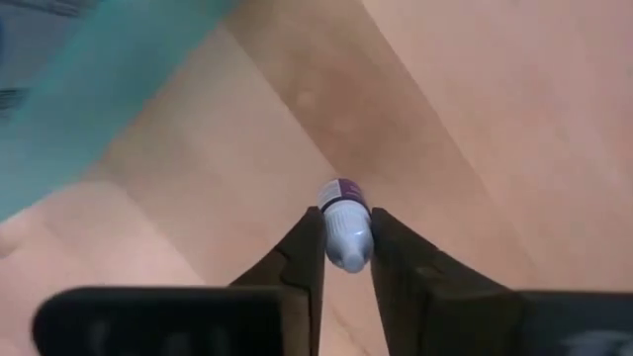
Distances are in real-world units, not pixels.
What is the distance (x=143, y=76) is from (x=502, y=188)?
16.8 cm

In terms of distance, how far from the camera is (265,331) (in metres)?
0.036

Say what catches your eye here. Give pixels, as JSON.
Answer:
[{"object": "purple band", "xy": [350, 189]}]

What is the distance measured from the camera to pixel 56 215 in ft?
0.535

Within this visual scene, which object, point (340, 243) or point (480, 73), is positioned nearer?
point (340, 243)

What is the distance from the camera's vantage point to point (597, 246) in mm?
148

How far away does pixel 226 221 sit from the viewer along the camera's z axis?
0.158m

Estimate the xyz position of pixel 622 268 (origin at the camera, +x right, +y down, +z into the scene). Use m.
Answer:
(0.144, 0.044, 0.149)

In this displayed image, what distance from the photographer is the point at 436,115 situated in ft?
0.453

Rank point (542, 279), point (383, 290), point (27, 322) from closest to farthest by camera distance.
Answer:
point (383, 290) < point (542, 279) < point (27, 322)

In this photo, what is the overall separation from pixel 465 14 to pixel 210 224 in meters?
0.147

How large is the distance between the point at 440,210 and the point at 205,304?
0.440 ft

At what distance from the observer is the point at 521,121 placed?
5.36 inches

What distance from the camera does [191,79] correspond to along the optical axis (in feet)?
0.462

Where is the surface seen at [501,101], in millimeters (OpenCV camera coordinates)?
(79, -32, 135)

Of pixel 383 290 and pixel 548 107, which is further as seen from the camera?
pixel 548 107

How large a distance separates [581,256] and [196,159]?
187 mm

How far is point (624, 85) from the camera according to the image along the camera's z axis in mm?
130
